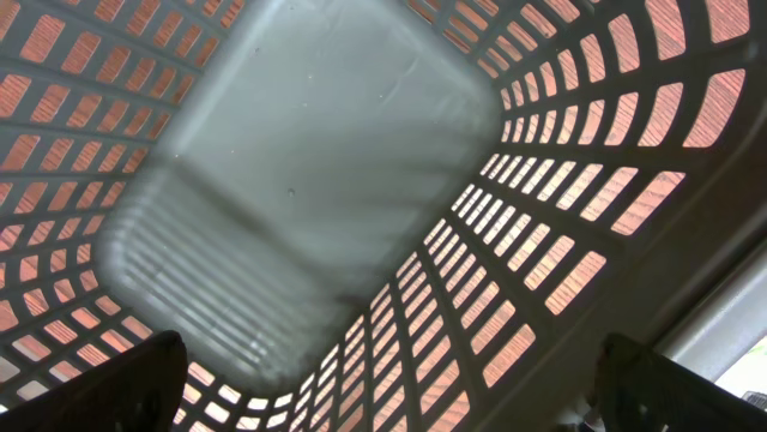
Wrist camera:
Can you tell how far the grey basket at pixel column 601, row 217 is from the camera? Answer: ~15.2 centimeters.
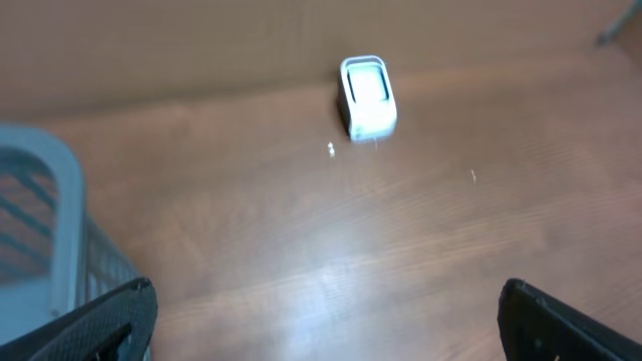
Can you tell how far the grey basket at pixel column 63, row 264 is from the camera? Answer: ~21.3 centimeters.
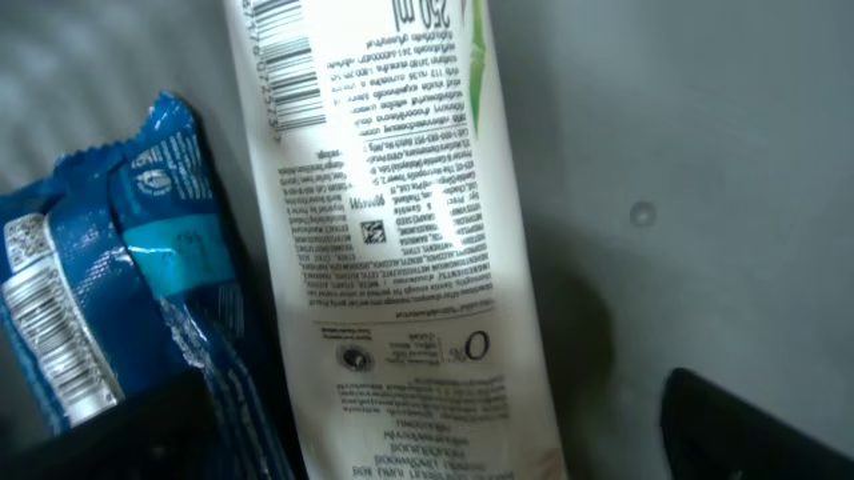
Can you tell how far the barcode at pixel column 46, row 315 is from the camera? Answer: ~9.7 centimeters.
